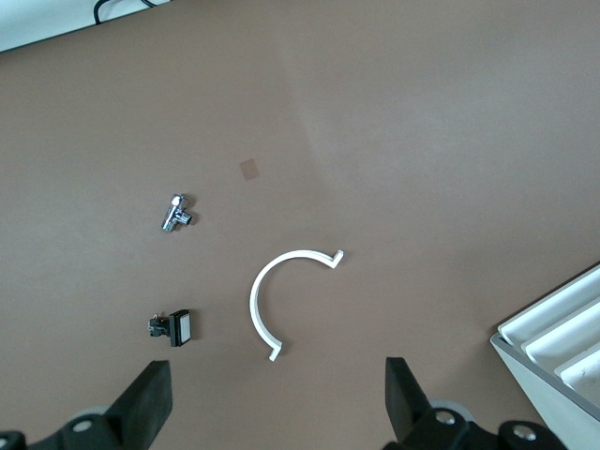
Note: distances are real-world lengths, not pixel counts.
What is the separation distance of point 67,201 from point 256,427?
472 mm

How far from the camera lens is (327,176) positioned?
0.560 meters

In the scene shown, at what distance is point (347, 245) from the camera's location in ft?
1.845

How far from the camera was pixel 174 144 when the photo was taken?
567 millimetres

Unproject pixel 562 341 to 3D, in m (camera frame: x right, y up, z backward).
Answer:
(0.341, -0.148, -0.473)

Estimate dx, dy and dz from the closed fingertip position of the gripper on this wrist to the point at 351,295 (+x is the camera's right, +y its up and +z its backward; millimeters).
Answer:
(85, -41, -401)

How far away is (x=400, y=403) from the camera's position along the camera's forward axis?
0.123 m

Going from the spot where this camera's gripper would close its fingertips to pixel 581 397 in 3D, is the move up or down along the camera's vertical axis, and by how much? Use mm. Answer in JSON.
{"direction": "down", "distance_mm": 114}

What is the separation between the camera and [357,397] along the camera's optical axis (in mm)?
570

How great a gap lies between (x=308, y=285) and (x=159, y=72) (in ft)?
1.330

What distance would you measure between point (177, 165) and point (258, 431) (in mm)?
442

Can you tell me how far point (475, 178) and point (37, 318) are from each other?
2.397 feet

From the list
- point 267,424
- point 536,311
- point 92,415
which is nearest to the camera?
point 92,415

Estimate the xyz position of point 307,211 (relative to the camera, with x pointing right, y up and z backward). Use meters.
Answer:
(0.008, 0.027, -0.563)

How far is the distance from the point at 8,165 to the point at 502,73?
0.786 metres

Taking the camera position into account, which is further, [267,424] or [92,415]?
[267,424]

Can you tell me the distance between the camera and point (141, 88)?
56.6 cm

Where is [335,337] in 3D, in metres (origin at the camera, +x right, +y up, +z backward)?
(0.050, -0.170, -0.568)

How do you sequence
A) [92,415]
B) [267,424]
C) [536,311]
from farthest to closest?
[267,424] > [536,311] > [92,415]

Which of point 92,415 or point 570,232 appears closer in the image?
point 92,415

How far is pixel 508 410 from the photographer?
1.845 ft

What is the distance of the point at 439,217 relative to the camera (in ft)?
1.822

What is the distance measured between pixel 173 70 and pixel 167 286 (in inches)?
13.32

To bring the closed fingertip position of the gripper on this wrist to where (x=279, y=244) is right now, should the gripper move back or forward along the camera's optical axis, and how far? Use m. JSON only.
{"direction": "forward", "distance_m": 0.402}

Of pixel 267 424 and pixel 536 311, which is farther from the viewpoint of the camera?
pixel 267 424

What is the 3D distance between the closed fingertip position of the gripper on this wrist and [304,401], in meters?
0.461

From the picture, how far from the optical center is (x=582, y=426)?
37.6 cm
